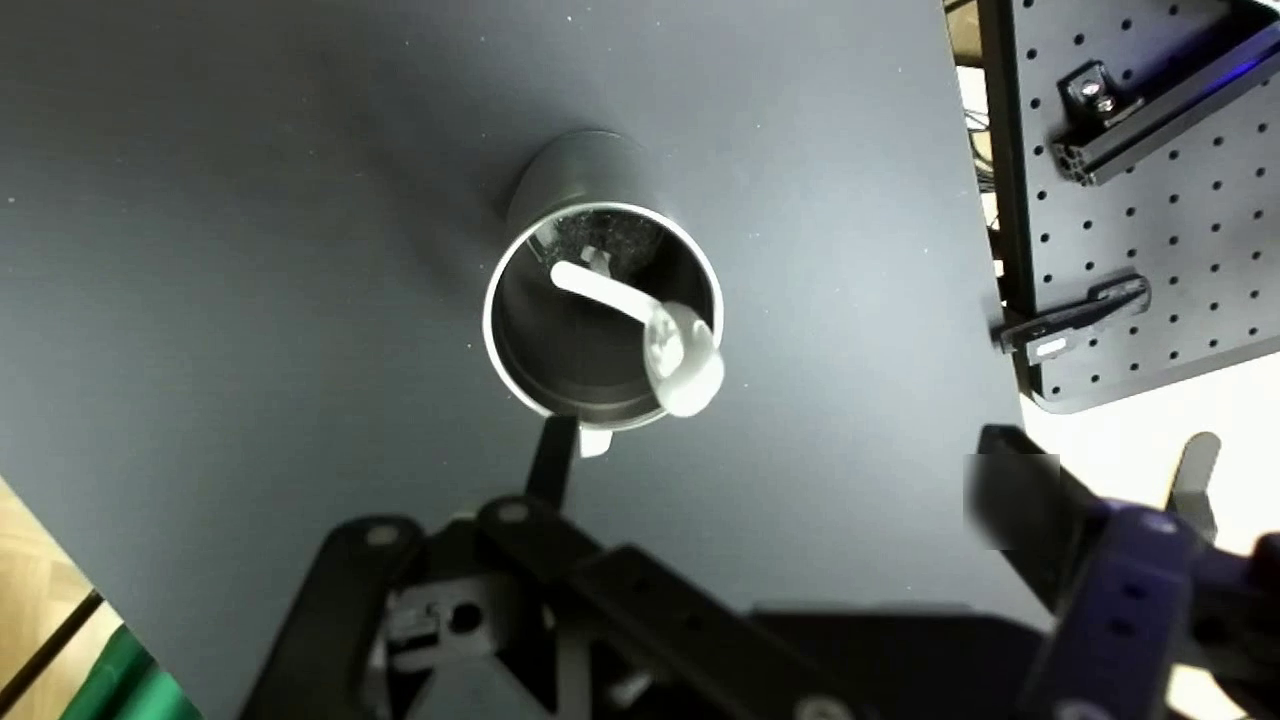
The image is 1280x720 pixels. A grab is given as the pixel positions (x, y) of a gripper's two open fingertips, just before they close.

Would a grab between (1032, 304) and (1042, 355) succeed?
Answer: Yes

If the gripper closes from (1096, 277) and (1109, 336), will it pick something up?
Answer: Yes

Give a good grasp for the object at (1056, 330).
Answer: [[1065, 289], [1109, 334]]

